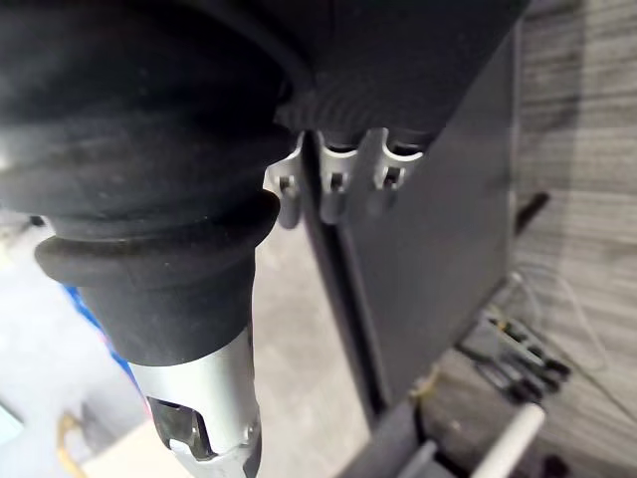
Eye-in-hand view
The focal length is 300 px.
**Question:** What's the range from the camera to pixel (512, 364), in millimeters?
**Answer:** around 840 mm

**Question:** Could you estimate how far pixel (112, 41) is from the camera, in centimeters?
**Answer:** around 3.6 cm

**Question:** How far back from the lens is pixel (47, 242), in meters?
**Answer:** around 0.054 m

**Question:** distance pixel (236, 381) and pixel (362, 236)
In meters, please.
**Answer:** around 0.246 m

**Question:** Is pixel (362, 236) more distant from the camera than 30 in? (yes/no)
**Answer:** no

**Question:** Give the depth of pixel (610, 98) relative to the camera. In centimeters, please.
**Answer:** around 46.8 cm

